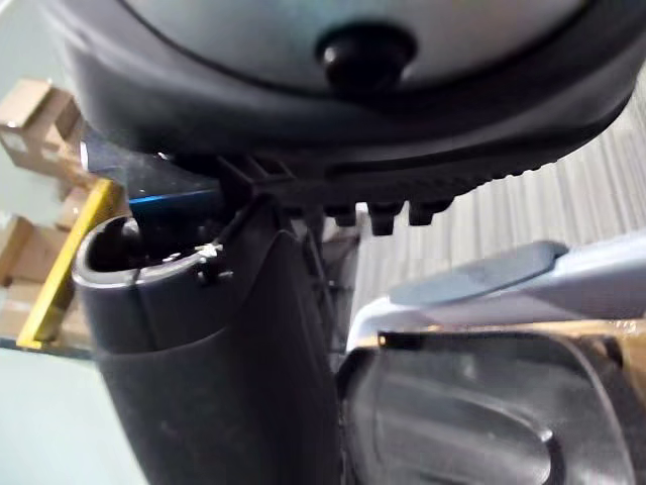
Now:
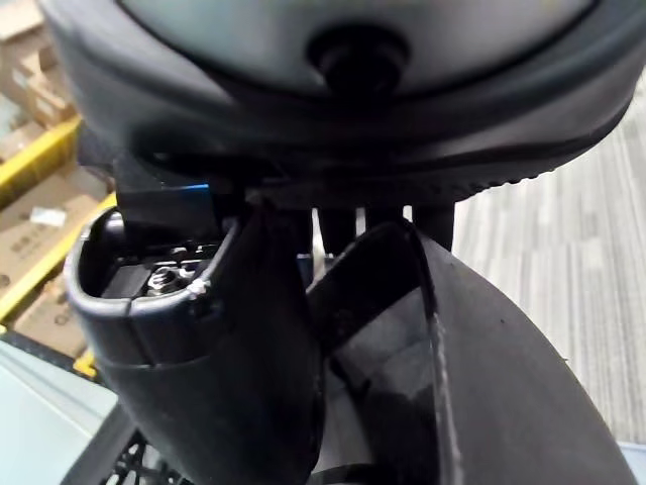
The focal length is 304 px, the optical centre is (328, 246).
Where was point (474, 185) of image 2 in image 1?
on the gripper
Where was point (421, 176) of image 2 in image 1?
on the gripper
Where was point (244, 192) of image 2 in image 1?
on the gripper
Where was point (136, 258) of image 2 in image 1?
on the gripper
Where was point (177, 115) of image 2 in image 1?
on the gripper
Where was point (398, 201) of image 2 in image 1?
on the gripper
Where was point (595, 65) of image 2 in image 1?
on the gripper
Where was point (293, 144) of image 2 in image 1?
on the gripper
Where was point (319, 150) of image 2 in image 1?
on the gripper
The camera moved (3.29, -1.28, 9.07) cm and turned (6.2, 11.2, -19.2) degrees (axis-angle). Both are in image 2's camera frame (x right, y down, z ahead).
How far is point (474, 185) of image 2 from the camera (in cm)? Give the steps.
Same point in image 1: it moves with the camera, so can't triangulate
Estimated depth ≈ 7.3 cm
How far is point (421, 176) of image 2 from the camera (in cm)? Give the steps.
Same point in image 1: it moves with the camera, so can't triangulate
Estimated depth ≈ 6.8 cm
